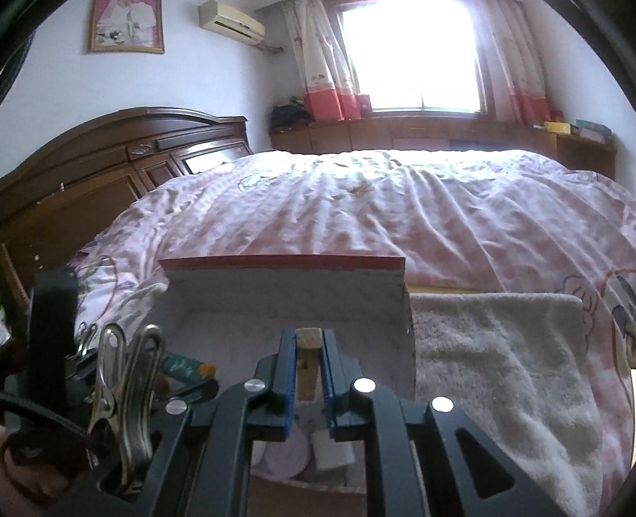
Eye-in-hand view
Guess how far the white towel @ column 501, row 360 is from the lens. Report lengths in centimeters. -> Approximately 17.3 cm.
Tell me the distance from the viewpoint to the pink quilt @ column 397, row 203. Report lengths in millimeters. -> About 425 mm.
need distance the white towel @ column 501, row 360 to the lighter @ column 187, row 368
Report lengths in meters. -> They're about 0.278 m apart.
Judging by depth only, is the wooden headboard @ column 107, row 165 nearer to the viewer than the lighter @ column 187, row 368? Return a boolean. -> false
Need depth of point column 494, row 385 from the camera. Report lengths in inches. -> Estimated at 6.3 in.
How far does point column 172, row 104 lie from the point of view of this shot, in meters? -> I'd say 1.142 m.
